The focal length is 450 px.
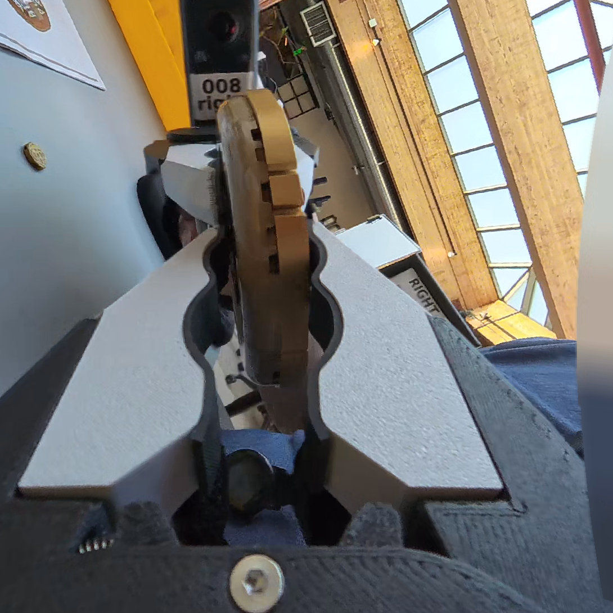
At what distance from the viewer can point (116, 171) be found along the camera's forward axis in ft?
1.174

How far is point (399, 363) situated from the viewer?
8.7 cm

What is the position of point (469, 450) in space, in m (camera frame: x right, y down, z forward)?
(0.024, 0.021, 0.073)

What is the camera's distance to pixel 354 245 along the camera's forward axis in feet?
12.141

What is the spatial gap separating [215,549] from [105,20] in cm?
62.0

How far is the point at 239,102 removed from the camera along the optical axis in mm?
120

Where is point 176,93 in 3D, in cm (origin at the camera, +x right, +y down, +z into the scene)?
(-17.6, -28.8, 57.4)

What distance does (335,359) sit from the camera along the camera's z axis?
0.086 meters

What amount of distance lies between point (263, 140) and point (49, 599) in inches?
3.81

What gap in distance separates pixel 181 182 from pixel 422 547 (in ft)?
0.507

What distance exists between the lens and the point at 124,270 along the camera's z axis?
11.99 inches

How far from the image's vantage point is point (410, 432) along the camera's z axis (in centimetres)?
7.5

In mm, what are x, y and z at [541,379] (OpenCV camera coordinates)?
(162, 48, 337)

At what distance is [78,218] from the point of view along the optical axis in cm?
26.7

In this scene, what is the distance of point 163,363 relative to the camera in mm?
83

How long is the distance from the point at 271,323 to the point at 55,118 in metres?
0.264
